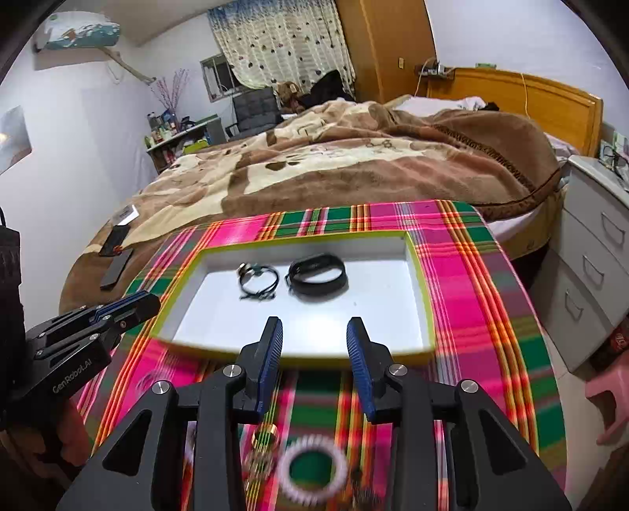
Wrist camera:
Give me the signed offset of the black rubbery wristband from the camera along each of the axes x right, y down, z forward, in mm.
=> (-14, 8, 278)
